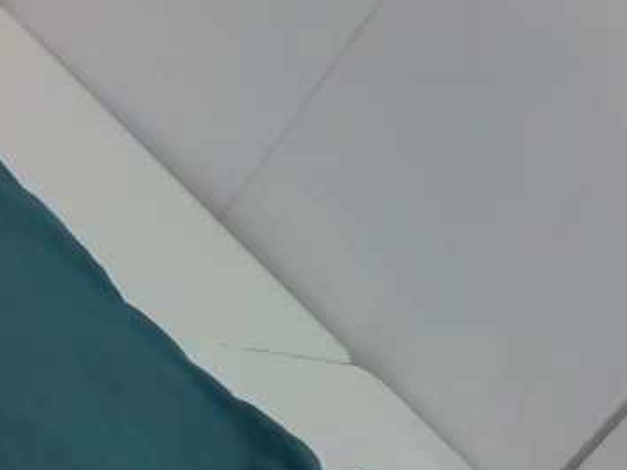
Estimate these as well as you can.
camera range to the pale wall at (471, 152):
0.88 meters
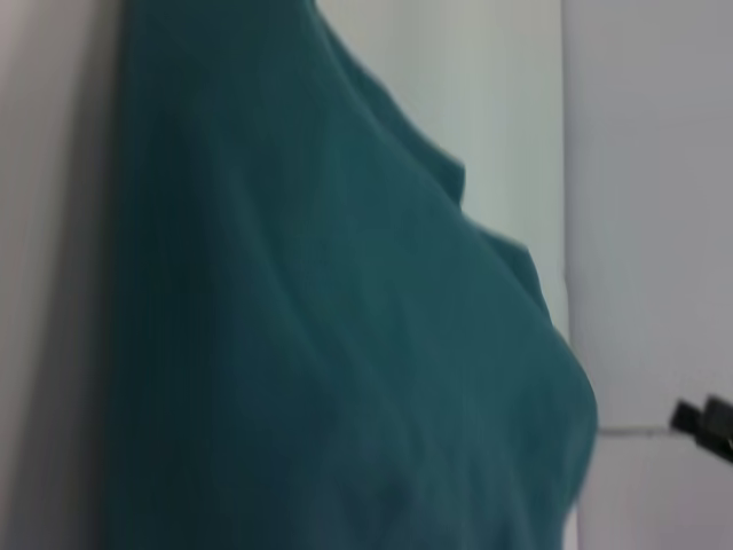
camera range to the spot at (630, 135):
0.85 meters
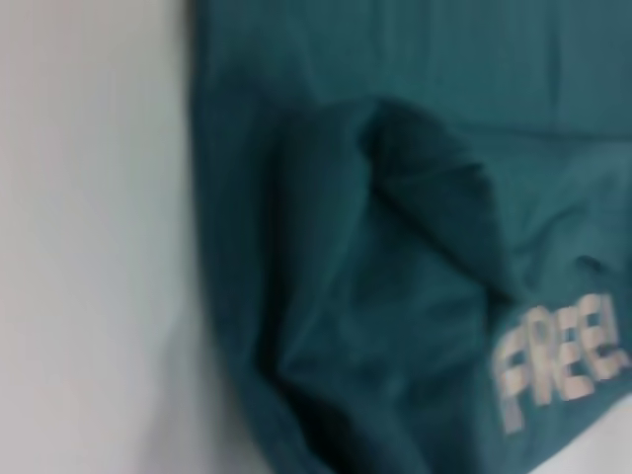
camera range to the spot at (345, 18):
0.26 meters
